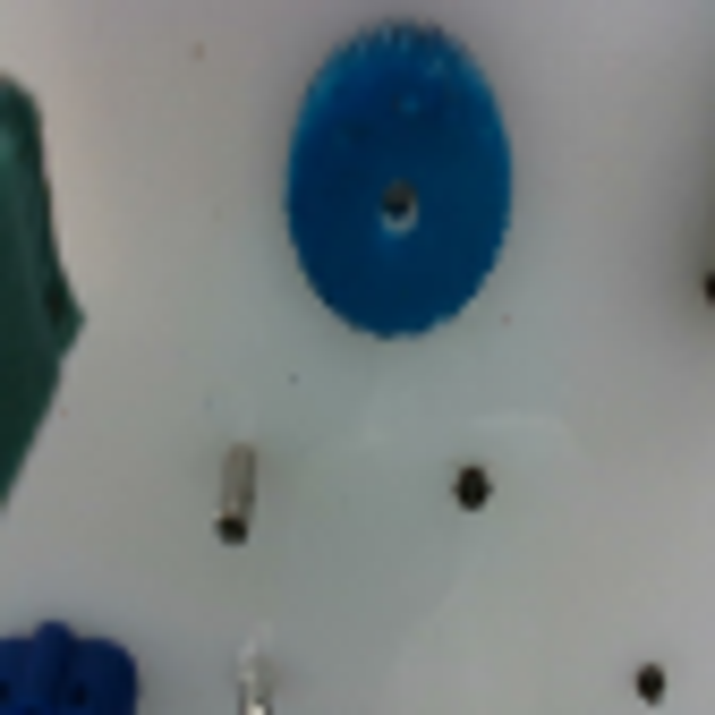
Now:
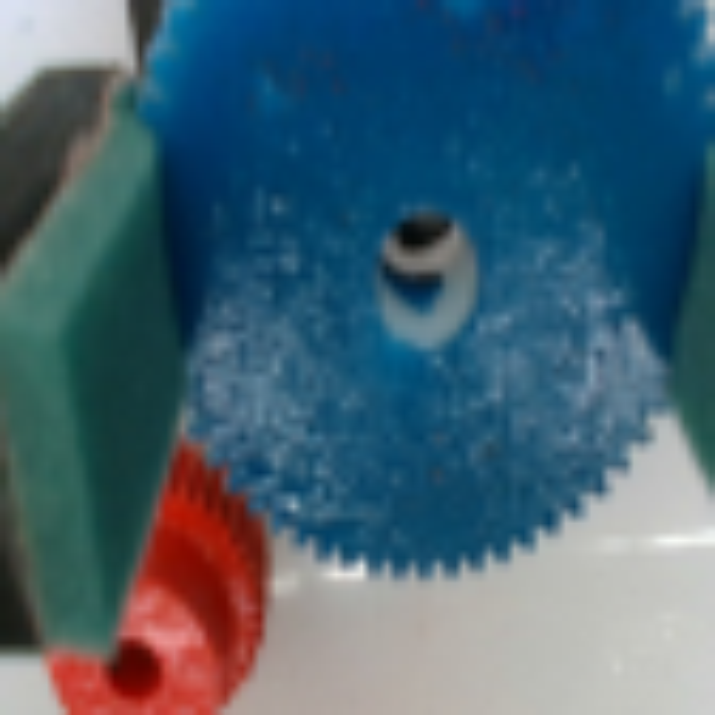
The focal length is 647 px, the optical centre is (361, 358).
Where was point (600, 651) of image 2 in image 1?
out of view
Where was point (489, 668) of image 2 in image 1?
out of view
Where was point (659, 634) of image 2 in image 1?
out of view
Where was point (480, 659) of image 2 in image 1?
out of view
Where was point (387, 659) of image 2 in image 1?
out of view
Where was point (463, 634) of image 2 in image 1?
out of view
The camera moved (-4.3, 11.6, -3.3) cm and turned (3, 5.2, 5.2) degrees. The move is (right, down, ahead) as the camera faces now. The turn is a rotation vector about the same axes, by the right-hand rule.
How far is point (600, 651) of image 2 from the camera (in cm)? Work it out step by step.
Same point in image 1: out of view, so can't triangulate
Depth by eye ≈ 40.2 cm
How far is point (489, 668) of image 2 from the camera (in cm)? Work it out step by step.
Same point in image 1: out of view, so can't triangulate
Depth by eye ≈ 39.7 cm
